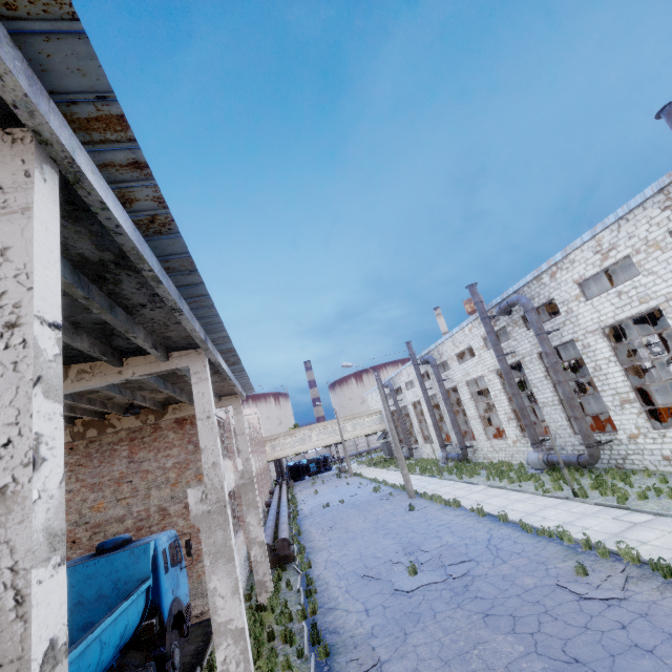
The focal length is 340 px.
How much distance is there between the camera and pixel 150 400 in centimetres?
1274

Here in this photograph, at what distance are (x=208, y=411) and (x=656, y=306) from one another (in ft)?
59.6

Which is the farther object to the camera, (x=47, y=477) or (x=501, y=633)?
(x=501, y=633)

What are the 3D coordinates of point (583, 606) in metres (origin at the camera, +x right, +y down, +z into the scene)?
(5.80, 6.34, 7.88)

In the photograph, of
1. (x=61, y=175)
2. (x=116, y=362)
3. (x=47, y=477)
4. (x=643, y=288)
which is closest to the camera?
(x=47, y=477)

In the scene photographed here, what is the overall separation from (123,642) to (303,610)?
505 cm

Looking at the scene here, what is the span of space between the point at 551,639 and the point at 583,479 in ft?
42.6

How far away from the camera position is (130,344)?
741cm

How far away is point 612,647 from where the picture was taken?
6.52 metres

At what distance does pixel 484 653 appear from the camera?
285 inches

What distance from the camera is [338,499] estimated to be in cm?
3017

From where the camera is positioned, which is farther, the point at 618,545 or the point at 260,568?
the point at 260,568

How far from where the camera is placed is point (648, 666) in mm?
5926

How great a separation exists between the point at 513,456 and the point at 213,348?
25057mm

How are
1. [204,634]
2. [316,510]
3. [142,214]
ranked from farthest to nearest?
[316,510] > [204,634] > [142,214]

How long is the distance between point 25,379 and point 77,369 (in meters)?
6.94

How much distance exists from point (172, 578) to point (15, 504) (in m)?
10.5

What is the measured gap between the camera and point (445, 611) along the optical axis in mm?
9117

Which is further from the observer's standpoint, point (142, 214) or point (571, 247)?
point (571, 247)

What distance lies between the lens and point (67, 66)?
239cm

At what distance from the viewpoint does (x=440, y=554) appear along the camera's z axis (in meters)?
12.7

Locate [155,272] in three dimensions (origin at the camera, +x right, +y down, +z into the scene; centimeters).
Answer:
(-240, -85, 447)

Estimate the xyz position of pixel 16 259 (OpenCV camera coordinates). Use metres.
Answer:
(-2.19, -0.52, 2.30)
